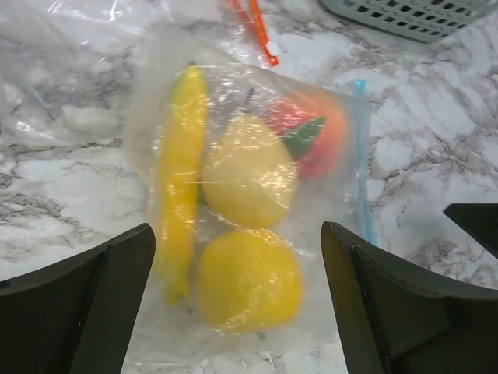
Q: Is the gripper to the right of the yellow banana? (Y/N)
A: Y.
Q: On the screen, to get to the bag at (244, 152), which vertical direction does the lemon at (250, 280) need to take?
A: up
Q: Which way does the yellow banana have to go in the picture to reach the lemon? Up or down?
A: down
